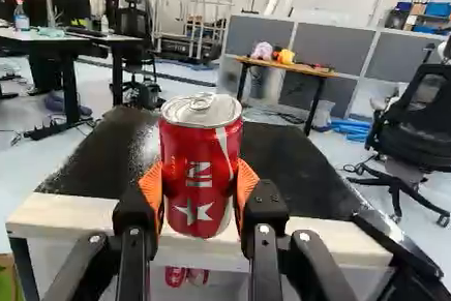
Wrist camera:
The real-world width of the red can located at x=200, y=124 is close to 5.4 centimeters.
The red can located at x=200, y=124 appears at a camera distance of 15.8 centimeters.
